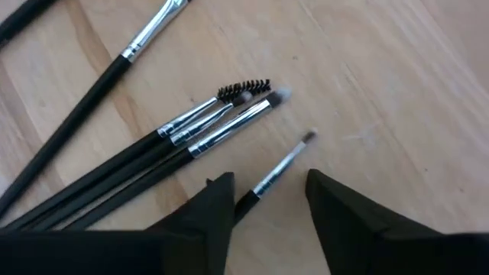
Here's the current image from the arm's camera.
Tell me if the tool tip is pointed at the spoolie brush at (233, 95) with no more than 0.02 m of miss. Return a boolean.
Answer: False
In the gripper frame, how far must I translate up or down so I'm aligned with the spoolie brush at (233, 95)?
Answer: 0.034 m up
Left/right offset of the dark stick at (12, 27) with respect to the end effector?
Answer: 0.125 m to the left
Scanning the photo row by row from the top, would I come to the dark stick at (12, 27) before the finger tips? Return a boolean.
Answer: True
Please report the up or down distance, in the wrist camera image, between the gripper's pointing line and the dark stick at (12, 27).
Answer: 0.065 m up
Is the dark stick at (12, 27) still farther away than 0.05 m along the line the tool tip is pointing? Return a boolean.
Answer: False
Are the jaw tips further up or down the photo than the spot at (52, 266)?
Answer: Up
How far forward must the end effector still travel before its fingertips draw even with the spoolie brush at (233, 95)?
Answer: 0.016 m
